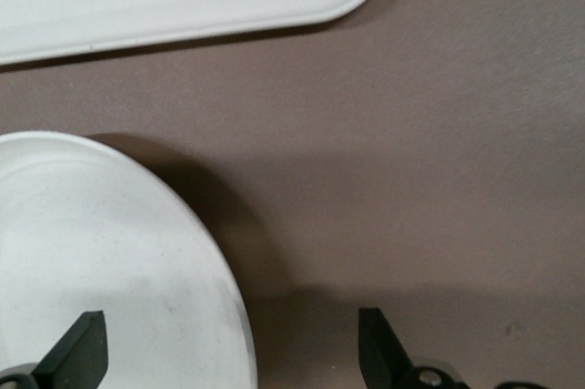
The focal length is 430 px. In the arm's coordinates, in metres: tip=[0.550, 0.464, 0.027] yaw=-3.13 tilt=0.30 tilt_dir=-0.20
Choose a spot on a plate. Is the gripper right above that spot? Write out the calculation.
Plate: at (38, 228)
Where the gripper would land: (235, 314)
Offset right in the picture ≈ -0.108 m
Offset up in the picture ≈ 0.025 m
Picture right, in the arm's axes = (cos(yaw), sin(yaw)) = (cos(-3.13), sin(-3.13)) = (-1.000, -0.012)
Picture up, in the arm's axes = (-sin(yaw), cos(yaw)) = (0.012, -1.000)
Move = offset right × picture right + offset up × picture up = -0.108 × (-1.000, -0.012) + 0.025 × (0.012, -1.000) = (0.108, -0.024) m
Goal = tip + move = (0.550, 0.464) + (0.108, -0.024) = (0.658, 0.440) m
Distance to move = √(0.108² + (-0.024)²) = 0.111 m
Lined up (within 0.02 m)? 0.111 ≥ 0.02, so no
